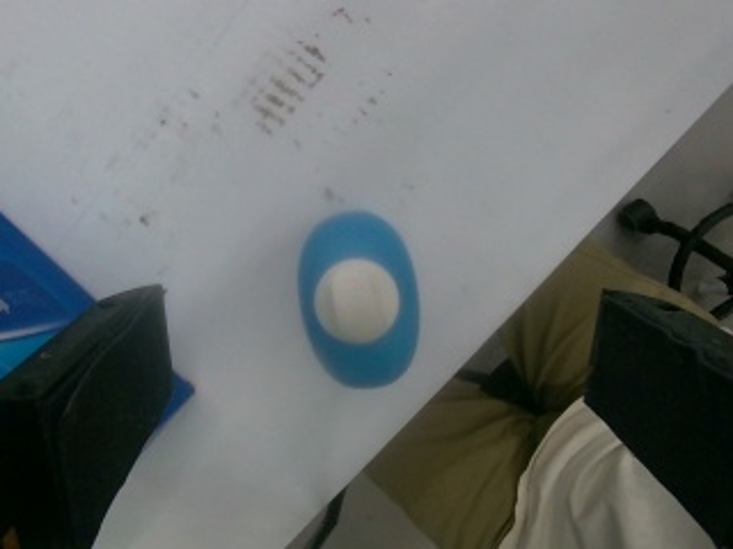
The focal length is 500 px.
Operator: From this vantage point, how far off is pixel (x=688, y=197) in inches? Return JSON.
Robot: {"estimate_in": 39.2}
Operator: Guess how far the blue bottle at (x=358, y=298) is from the lens. [inches] Return JSON.
Robot: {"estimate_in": 7.2}
Operator: What's the distance to pixel (x=532, y=42) from the camera position in inches? Return JSON.
Robot: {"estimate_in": 14.4}
Operator: Does the gap between the lens and pixel (x=454, y=154) exceed 9 inches? Return JSON.
Robot: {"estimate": true}
Operator: what is distance of pixel (x=264, y=305) to the camera
[inches] Return JSON.
Robot: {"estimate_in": 15.0}
Operator: Who's farther from the camera here, pixel (x=353, y=158) or pixel (x=679, y=266)? Return JSON.
Robot: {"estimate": "pixel (x=679, y=266)"}
Operator: Guess how far pixel (x=324, y=426) is from the lens. [inches] Return JSON.
Robot: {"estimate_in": 15.4}
